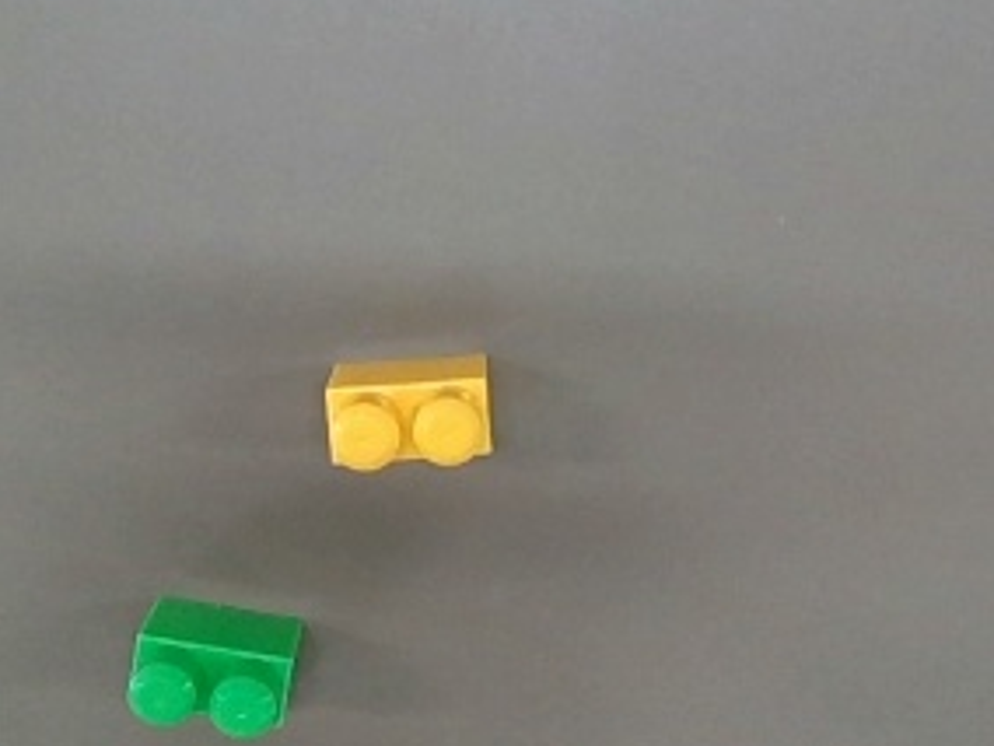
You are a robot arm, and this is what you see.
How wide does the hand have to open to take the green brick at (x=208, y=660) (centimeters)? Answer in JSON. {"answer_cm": 6.3}
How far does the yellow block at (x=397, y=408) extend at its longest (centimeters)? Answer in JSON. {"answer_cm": 5.9}
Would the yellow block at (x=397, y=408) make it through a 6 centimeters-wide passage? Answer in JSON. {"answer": true}
